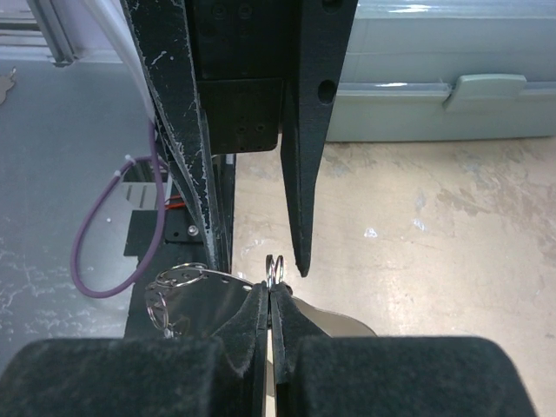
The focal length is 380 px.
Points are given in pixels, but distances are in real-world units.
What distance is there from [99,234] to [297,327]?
0.440 metres

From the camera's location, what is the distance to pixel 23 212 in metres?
0.479

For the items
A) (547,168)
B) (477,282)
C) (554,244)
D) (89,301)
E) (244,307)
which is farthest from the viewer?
(547,168)

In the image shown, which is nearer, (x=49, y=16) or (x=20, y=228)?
(x=20, y=228)

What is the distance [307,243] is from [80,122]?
0.533 metres

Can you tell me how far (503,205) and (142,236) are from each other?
1.625 feet

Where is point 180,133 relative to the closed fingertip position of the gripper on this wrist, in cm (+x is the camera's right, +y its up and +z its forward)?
(-3.6, 5.8, 0.1)

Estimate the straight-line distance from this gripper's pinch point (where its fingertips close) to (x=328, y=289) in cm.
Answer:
31.6

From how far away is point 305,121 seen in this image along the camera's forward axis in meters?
0.155

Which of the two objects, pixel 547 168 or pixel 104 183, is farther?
pixel 547 168

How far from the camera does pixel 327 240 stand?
0.488 m

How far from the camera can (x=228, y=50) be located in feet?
0.518

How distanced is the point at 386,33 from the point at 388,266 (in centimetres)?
27.7

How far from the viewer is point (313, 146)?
15.9cm

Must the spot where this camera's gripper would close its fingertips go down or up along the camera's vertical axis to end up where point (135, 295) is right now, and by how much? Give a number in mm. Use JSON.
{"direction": "down", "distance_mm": 72}

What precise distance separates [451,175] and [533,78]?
6.31 inches

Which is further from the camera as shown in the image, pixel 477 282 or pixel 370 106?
pixel 370 106

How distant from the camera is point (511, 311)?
0.447m

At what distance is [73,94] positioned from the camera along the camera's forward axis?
0.606 m

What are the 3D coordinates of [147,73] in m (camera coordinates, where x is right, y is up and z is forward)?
(-0.049, 0.050, 0.140)

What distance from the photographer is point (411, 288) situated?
0.457m

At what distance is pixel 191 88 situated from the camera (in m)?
0.144

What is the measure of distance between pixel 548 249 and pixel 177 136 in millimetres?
537

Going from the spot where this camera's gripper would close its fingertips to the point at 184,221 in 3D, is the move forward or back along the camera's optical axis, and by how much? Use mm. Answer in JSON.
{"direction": "forward", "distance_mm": 332}

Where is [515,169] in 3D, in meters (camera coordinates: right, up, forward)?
(0.361, 0.059, 0.573)

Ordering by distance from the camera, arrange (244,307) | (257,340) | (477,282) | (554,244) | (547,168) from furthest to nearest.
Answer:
1. (547,168)
2. (554,244)
3. (477,282)
4. (244,307)
5. (257,340)

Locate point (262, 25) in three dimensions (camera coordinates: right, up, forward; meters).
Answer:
(-0.006, 0.073, 0.151)
